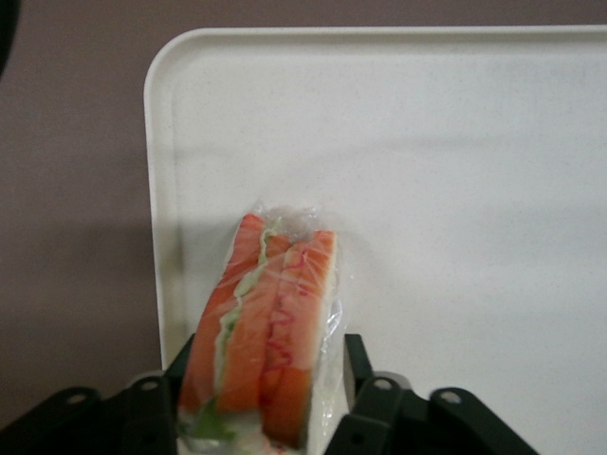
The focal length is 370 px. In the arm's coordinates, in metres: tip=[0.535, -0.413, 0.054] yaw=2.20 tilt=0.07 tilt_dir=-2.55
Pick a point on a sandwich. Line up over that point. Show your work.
Sandwich: at (264, 332)
Spot straight below the gripper: (278, 350)
Error right in the image ≈ -0.002 m
Error up in the image ≈ 0.025 m
Image right, in the arm's axes = (cos(yaw), sin(yaw)) = (cos(2.20), sin(2.20)) = (-0.589, 0.808)
Image up, in the arm's axes = (-sin(yaw), cos(yaw)) = (-0.808, -0.589)
Move = error right × image right + error up × image up = -0.002 × (-0.589, 0.808) + 0.025 × (-0.808, -0.589) = (-0.019, -0.016) m
New position = tip + move = (0.535, -0.413) + (-0.019, -0.016) = (0.516, -0.429) m
Distance to move = √((-0.019)² + (-0.016)²) = 0.025 m
Lined up before the move (within 0.02 m)? 0.025 ≥ 0.02, so no
